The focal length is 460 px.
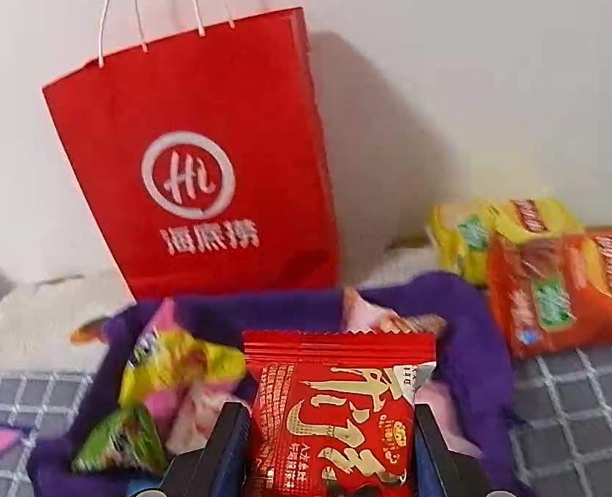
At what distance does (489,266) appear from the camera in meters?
0.387

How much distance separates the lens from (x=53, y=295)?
0.556 metres

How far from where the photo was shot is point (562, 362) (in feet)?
1.081

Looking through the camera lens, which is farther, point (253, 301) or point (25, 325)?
point (25, 325)

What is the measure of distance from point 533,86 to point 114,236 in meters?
0.475

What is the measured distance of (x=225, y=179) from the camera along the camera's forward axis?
38.2 cm

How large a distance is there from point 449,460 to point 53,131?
1.817ft

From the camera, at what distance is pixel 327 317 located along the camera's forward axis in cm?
40.2

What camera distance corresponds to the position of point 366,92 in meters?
0.459

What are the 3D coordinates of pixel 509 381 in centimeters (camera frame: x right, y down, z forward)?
(14.2, 9.0, 28.4)

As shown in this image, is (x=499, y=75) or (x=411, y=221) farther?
(x=411, y=221)

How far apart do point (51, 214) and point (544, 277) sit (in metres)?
0.582

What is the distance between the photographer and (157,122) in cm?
35.5

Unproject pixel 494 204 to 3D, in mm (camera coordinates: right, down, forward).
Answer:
(195, -49, 445)

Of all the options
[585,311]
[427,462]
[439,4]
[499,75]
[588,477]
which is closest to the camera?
[427,462]

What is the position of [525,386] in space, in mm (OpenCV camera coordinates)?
(175, 107, 318)

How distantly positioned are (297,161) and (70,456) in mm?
301

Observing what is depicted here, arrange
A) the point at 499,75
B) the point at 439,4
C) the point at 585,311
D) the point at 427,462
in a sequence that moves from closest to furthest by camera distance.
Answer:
the point at 427,462, the point at 585,311, the point at 439,4, the point at 499,75

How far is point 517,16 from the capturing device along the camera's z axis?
39.9 cm

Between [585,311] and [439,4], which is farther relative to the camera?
[439,4]

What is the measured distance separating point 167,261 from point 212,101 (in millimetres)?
174

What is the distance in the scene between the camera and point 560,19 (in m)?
0.394

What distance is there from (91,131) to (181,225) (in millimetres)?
124
